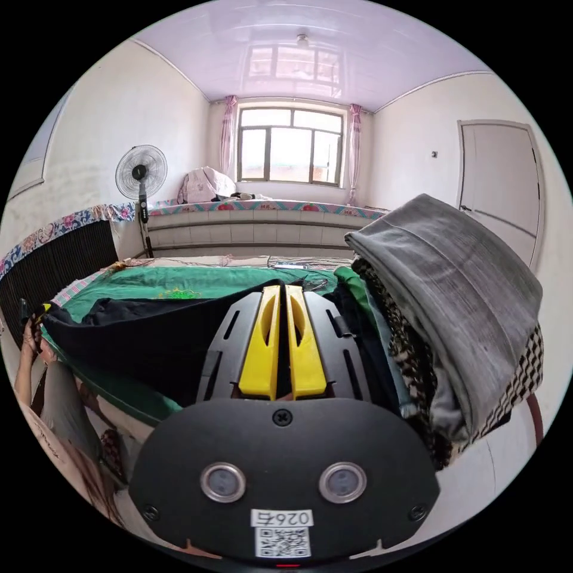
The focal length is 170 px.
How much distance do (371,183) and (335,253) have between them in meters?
2.411

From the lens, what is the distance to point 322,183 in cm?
345.5

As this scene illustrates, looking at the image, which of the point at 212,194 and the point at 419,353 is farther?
the point at 212,194

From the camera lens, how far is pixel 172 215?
5.089 ft

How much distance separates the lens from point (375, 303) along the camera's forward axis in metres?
0.302

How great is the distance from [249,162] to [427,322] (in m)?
4.398

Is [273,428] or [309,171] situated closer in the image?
[273,428]

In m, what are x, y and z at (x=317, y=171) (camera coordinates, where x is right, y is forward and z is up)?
(0.648, 3.309, 2.747)

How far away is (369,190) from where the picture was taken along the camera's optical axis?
299.3 cm

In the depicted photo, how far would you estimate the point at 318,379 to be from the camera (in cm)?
6.3

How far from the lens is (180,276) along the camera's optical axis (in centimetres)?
84.6

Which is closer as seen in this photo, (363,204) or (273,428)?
(273,428)

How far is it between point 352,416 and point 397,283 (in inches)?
7.93

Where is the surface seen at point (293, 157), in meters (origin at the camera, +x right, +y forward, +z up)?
(0.108, 3.154, 3.021)

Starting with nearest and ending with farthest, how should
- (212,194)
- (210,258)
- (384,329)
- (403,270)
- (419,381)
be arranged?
1. (419,381)
2. (403,270)
3. (384,329)
4. (210,258)
5. (212,194)

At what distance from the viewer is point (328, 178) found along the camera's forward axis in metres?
3.390

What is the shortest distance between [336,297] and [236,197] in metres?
1.795

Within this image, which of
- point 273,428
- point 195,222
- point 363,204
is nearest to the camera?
point 273,428

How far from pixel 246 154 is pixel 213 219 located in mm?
2761

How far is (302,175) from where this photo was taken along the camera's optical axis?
11.119 ft

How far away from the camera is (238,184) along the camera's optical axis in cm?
327.9

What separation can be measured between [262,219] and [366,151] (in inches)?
122.86

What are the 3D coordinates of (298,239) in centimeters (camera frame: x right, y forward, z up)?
(9.7, 179.9, 56.6)
